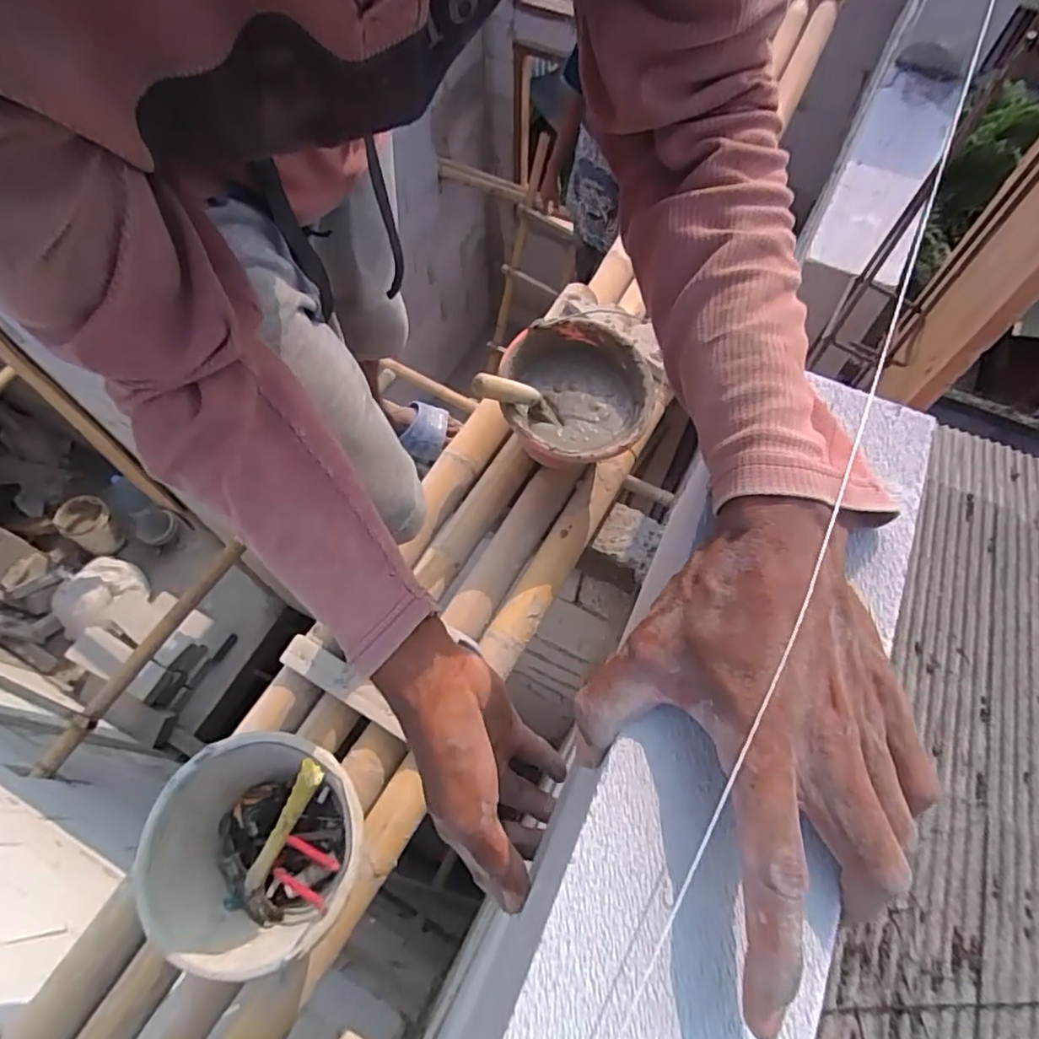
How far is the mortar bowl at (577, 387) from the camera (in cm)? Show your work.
Edge pixels: (501, 406), (654, 405)
Real span ≈ 24.4 cm
Apparent span = √((654 - 501)² + (406 - 405)²) = 153 px
Focal length ≈ 620 px
Depth = focal length × real span / apparent span = 620 × 24.4 / 153 = 98.9 cm
